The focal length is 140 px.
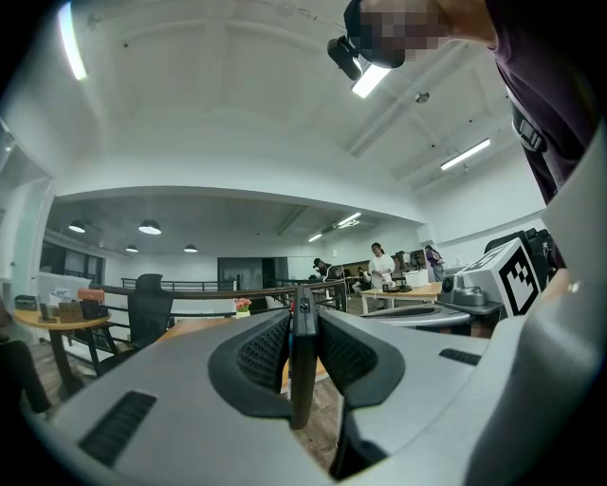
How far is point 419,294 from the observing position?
56.28 inches

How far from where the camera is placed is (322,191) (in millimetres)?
2280

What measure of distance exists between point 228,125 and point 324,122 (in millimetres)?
1761

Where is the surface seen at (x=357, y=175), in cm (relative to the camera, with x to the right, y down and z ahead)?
(112.7, -145.5, 282.2)

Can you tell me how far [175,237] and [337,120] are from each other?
741.2 cm

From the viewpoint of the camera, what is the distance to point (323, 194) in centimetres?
227.3

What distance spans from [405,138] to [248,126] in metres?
3.330

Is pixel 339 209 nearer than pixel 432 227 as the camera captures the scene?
Yes

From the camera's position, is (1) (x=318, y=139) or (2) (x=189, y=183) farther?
(1) (x=318, y=139)

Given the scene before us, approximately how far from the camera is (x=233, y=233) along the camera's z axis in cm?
636.4

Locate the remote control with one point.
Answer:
(303, 366)

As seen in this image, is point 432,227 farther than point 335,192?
Yes

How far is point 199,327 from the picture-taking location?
0.898 m

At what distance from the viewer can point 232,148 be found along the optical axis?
5.861ft

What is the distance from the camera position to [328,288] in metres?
1.929

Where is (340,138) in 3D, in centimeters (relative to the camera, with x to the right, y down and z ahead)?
(75.4, -223.9, 262.6)

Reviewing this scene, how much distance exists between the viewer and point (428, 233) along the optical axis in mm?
3822

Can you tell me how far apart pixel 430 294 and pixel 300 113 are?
11.170 feet
